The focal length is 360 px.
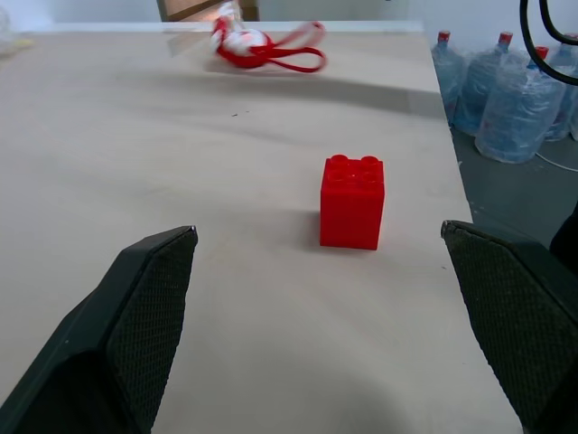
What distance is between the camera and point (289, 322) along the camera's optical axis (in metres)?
0.17

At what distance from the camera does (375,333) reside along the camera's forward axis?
158 millimetres

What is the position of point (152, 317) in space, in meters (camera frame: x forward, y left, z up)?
(0.070, 0.027, -0.020)

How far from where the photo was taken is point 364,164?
20.0 centimetres

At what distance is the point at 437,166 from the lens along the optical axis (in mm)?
272

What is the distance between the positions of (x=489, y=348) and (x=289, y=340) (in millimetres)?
93

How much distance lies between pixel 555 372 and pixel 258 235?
0.559 feet

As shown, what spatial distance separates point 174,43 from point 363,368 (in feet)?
2.14

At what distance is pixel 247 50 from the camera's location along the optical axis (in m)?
0.45

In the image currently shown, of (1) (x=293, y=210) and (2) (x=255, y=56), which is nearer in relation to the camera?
(1) (x=293, y=210)

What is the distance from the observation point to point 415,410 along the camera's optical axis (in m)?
0.13

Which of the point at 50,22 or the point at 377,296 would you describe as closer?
the point at 377,296

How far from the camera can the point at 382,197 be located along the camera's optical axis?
182 mm

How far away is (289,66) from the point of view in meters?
0.46

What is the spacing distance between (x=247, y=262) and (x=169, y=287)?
120mm

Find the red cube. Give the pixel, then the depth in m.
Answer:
(351, 200), 0.187 m

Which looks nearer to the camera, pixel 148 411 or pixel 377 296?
pixel 148 411

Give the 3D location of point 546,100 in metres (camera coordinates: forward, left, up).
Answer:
(1.075, -0.792, 0.361)
